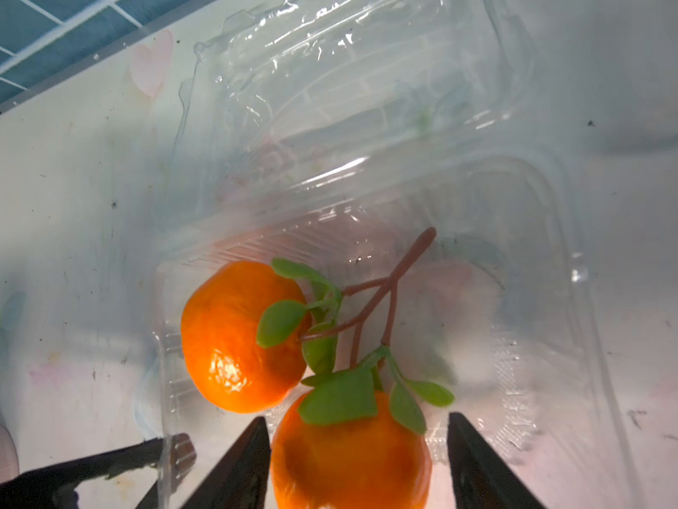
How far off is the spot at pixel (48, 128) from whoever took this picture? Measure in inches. 12.3 inches
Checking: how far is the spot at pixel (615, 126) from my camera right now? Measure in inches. 4.5 inches
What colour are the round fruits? Orange.
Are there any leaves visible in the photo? Yes, there are.
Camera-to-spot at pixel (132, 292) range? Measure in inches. 9.2 inches
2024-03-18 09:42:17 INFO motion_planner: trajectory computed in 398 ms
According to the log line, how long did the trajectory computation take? 398 ms
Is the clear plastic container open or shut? The clear plastic container is open.
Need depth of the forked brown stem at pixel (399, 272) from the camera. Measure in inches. 5.8 inches
